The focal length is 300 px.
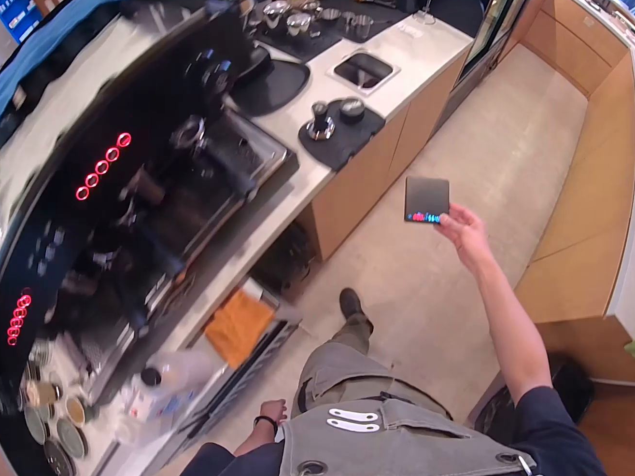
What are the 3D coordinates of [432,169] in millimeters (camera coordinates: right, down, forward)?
(674, -414, 1635)

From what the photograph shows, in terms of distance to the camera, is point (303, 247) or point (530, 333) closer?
point (530, 333)

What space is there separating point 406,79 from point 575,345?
1035 millimetres

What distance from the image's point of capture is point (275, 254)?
3.724ft

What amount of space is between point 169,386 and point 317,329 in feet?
3.165

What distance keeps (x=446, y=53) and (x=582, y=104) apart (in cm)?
236.7

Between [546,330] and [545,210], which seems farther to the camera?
[545,210]

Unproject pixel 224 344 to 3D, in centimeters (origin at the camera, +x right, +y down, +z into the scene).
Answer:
(-22.2, 24.6, 64.1)

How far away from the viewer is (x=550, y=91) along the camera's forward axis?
1.843 m

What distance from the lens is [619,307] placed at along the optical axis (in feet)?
1.645

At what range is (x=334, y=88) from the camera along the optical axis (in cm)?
74.5

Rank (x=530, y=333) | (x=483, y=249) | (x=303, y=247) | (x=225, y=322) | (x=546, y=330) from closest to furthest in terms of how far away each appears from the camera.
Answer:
(x=530, y=333), (x=483, y=249), (x=225, y=322), (x=546, y=330), (x=303, y=247)

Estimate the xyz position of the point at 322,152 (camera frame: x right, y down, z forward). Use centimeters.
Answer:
(1.0, -20.1, 68.4)

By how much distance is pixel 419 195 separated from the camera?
59.1 centimetres

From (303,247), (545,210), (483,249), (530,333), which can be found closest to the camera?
(530,333)

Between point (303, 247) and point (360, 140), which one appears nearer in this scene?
point (360, 140)

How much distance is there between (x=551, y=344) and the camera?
0.752 meters

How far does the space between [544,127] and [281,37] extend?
2191 mm

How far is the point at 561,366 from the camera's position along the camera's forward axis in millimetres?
748

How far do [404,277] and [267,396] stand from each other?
0.879 meters

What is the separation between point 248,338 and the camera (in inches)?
24.86

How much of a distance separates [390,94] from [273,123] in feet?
1.058

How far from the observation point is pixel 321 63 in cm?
76.5
